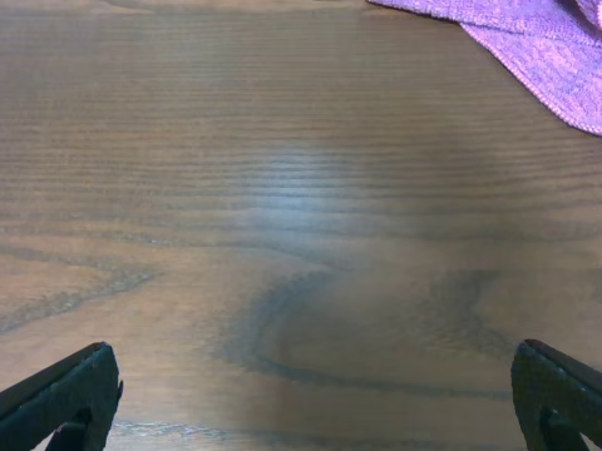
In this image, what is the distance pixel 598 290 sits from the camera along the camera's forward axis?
0.187 m

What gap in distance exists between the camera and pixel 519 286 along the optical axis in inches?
7.38

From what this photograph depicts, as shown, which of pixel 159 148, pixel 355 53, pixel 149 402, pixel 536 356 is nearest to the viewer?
pixel 536 356

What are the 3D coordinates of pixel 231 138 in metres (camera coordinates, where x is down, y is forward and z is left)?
(-0.048, 0.222, 0.038)

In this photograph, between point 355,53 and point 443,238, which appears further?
point 355,53

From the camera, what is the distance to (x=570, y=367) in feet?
0.247

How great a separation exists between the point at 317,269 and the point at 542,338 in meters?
0.104

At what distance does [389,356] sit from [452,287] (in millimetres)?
44

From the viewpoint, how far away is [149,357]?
17.3cm

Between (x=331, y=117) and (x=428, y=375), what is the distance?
142 millimetres

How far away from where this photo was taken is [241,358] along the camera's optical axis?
17.3 cm

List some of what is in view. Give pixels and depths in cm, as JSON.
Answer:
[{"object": "purple cloth", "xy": [587, 63], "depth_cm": 23.7}]

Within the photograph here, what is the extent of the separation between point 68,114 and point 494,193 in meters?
0.236

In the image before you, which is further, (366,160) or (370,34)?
(370,34)

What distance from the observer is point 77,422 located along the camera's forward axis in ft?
0.282

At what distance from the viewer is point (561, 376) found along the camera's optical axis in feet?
0.242

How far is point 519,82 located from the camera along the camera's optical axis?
0.794 feet

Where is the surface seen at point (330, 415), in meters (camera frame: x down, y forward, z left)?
(0.077, 0.164, -0.012)
